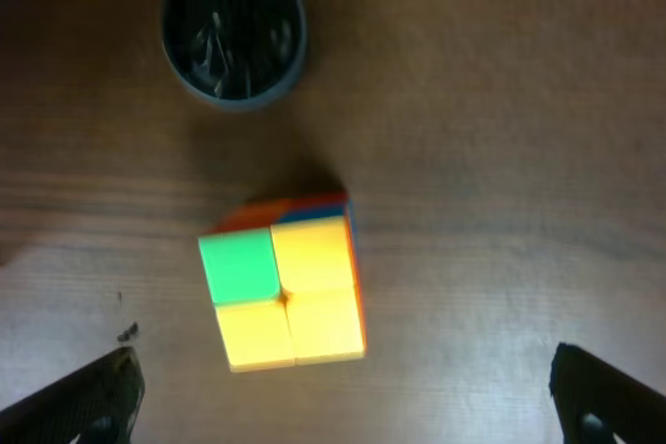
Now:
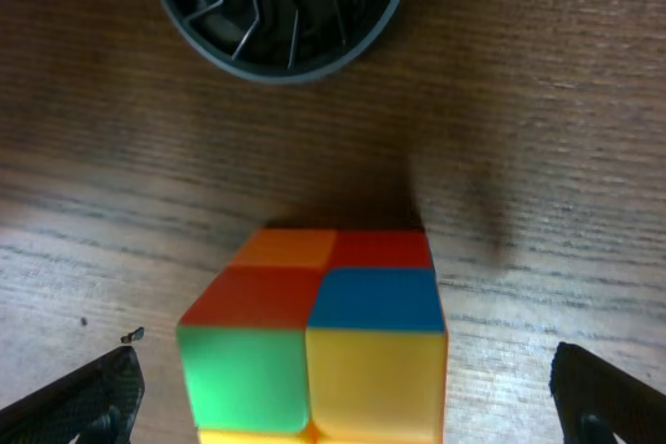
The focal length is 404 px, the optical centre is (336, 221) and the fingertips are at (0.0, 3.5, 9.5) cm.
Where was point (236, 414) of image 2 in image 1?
[237, 291]
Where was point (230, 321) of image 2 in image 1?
[230, 229]
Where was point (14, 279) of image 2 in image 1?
[67, 270]
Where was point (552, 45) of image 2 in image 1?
[400, 69]
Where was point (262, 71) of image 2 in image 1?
[231, 101]
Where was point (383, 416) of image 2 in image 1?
[322, 274]
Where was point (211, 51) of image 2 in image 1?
[201, 91]
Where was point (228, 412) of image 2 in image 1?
[233, 290]
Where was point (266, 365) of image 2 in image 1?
[251, 253]
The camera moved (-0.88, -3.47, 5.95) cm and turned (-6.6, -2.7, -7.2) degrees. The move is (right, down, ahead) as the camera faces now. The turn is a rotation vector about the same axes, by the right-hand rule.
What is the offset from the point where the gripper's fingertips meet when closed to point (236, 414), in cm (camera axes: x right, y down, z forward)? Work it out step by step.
Same point in image 1: (237, 291)
Lens distortion: small
With the camera's turn undone = (237, 291) rotated by (6.6, 2.7, 7.2) degrees = (253, 232)
Disparity in y = 232 − 414 = -182 px
Pixels from centre = 232 − 221 = 11 px
Depth = (focal length × move down − pixels from centre × move ahead) ÷ disparity = (404 × (-3.47) − 11 × 5.95) ÷ (-182) = (-1401.88 − 65.45) ÷ (-182) = -1467.33 ÷ (-182) = 8.1 cm
Right of the camera = (x − centre x) × depth ÷ focal length = (236 − 336) × 8.1 ÷ 404 = -2.0 cm
Down from the camera = (y − centre y) × depth ÷ focal length = (414 − 221) × 8.1 ÷ 404 = 3.9 cm
Offset = (right, down, depth) − fingertips = (-2.0, 3.9, 8.1) − (0.0, 3.5, 9.5) = (-2.0, 0.4, -1.4) cm
Would the fingertips close on that exact spot? yes
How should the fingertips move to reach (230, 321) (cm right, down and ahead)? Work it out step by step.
Same point in image 1: (230, 229)
Lens distortion: small
With the camera's turn undone = (230, 229) rotated by (6.6, 2.7, 7.2) degrees = (252, 170)
Disparity in y = 170 − 321 = -151 px
Pixels from centre = 170 − 221 = -51 px
Depth = (focal length × move down − pixels from centre × move ahead) ÷ disparity = (404 × (-3.47) − (-51) × 5.95) ÷ (-151) = (-1401.88 − (-303.45)) ÷ (-151) = -1098.43 ÷ (-151) = 7.3 cm
Right of the camera = (x − centre x) × depth ÷ focal length = (230 − 336) × 7.3 ÷ 404 = -1.9 cm
Down from the camera = (y − centre y) × depth ÷ focal length = (321 − 221) × 7.3 ÷ 404 = 1.8 cm
Offset = (right, down, depth) − fingertips = (-1.9, 1.8, 7.3) − (0.0, 3.5, 9.5) = (-1.9, -1.7, -2.2) cm
Would the fingertips close on that exact spot? no
